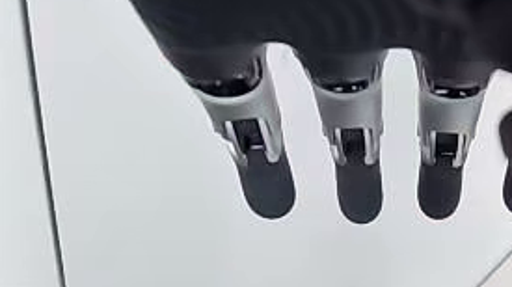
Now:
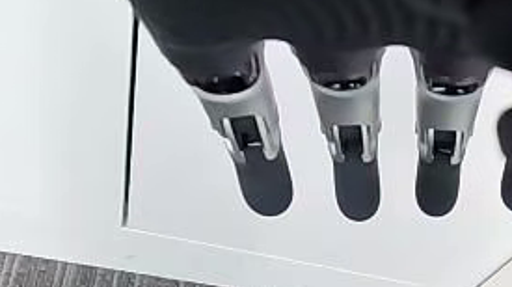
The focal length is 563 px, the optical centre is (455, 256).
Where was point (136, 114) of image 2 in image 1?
[47, 186]
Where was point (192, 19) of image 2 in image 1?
on the gripper
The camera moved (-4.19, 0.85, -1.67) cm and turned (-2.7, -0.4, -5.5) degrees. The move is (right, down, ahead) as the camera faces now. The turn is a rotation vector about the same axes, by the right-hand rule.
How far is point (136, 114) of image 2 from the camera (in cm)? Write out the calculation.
In image 1: (47, 186)
Lens distortion: small
Corrected for the turn = (47, 186) rotated by (2.7, 0.4, 5.5) degrees = (59, 120)
Shift in x = 59 - 136 = -77 px
Pixels from centre = 59 - 455 = -396 px
Depth = (focal length · move right - pixels from centre · move ahead) / shift = (563 · (-4.19) - (-396) · (-1.67)) / (-77) = (-2358.97 - 661.32) / (-77) = -3020.29 / (-77) = 39.2 cm
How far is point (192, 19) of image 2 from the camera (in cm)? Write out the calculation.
In image 1: it moves with the camera, so can't triangulate
Estimated depth ≈ 8.3 cm
